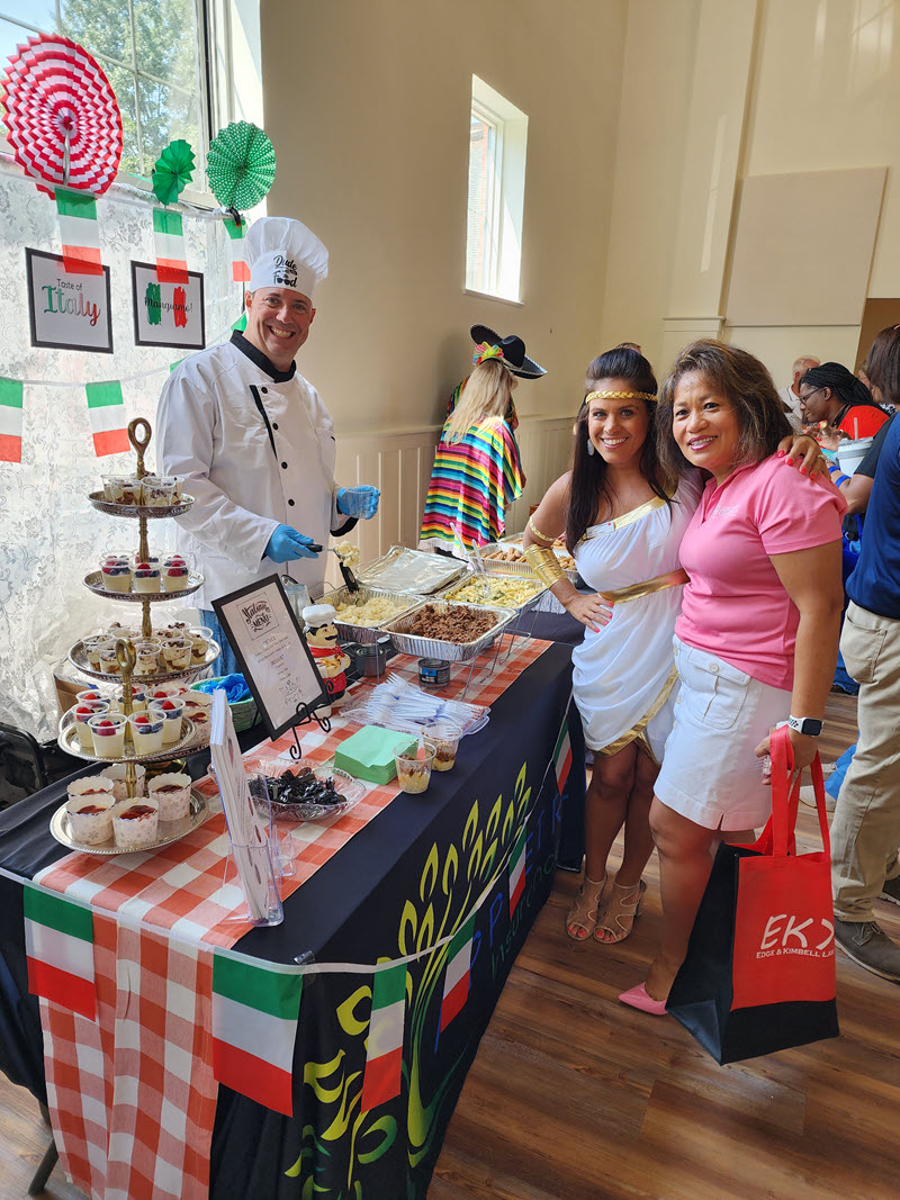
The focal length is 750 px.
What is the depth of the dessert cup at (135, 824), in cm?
106.4
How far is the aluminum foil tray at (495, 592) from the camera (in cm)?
216.6
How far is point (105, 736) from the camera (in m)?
1.087
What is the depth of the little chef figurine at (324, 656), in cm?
151.8
